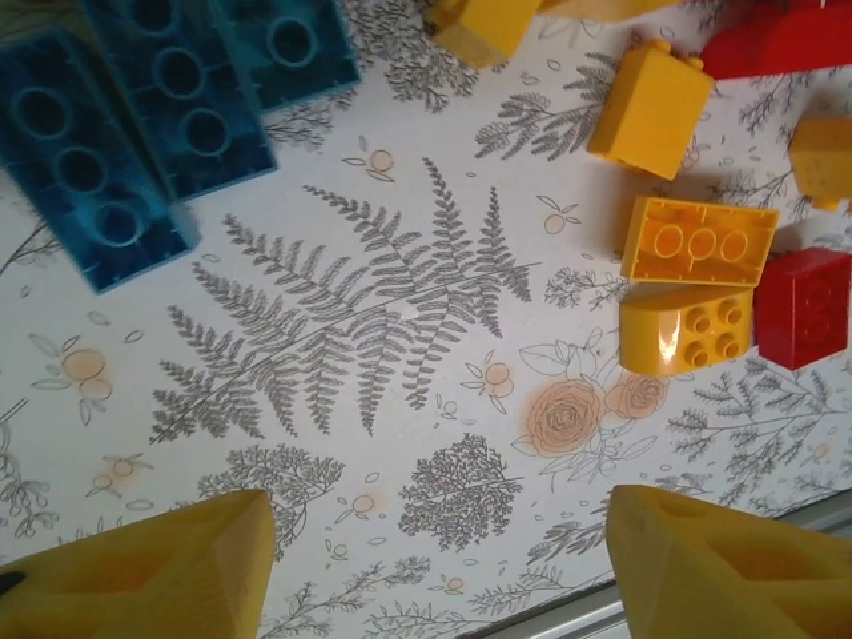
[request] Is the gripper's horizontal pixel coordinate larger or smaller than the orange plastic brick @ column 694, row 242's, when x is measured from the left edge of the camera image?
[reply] smaller
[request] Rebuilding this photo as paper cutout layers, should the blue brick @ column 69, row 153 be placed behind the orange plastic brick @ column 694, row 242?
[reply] no
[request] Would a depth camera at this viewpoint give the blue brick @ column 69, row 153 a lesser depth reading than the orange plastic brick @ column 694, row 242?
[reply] yes
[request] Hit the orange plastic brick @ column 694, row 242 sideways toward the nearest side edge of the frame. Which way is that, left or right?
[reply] right
